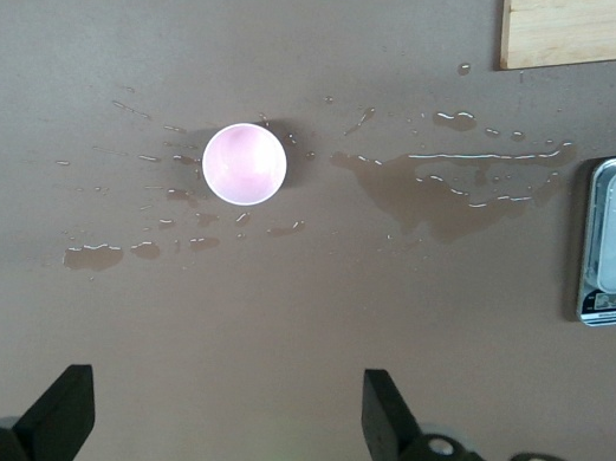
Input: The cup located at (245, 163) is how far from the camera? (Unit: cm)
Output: 50
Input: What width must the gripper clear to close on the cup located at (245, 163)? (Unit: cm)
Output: 8
